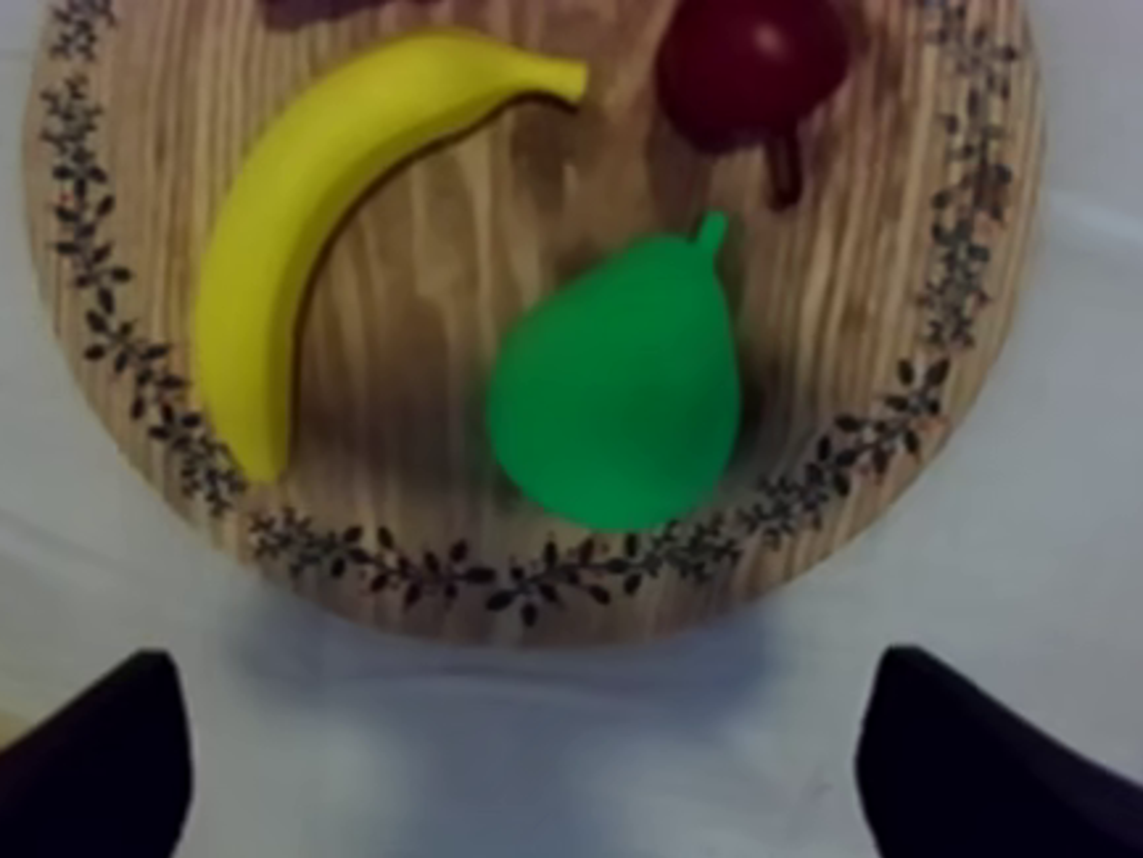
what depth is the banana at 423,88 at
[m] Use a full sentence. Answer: Measured from the camera, the banana at 423,88 is 0.285 m away.
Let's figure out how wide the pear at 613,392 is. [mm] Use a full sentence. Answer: The width of the pear at 613,392 is 70 mm.
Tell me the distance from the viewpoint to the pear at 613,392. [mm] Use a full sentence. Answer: The pear at 613,392 is at a depth of 272 mm.
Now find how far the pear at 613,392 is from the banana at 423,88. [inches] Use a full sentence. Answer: The banana at 423,88 and the pear at 613,392 are 4.2 in apart.
